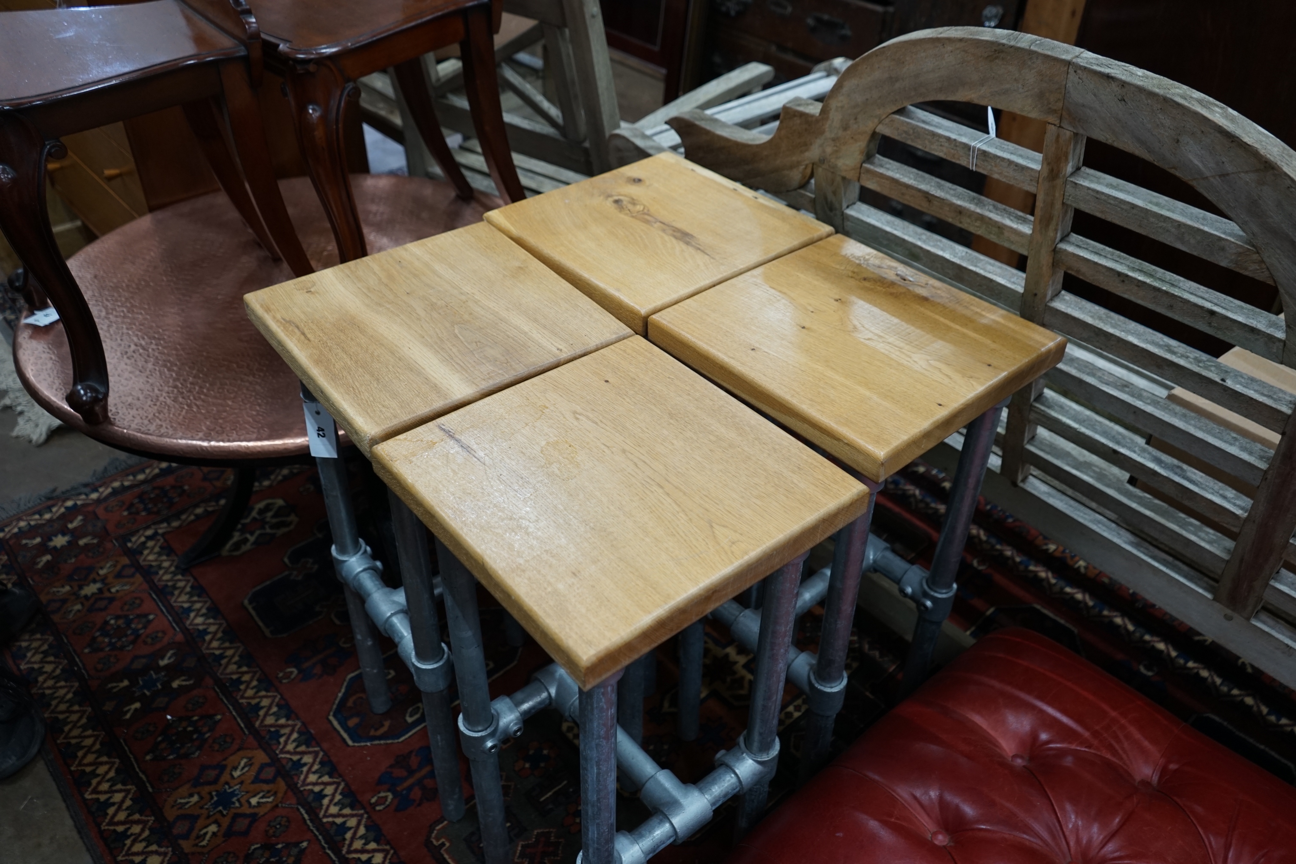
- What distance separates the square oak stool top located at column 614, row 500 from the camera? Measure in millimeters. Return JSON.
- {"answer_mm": 1320}
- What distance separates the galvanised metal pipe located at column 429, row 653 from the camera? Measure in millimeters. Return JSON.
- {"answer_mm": 1633}
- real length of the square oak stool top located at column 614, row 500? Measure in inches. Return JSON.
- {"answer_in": 17.9}
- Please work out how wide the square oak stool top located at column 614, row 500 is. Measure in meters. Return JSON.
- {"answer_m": 0.315}
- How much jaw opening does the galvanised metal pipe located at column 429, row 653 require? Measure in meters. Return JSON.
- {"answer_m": 0.033}
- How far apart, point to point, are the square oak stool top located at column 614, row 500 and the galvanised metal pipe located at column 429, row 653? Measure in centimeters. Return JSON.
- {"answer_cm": 43.0}
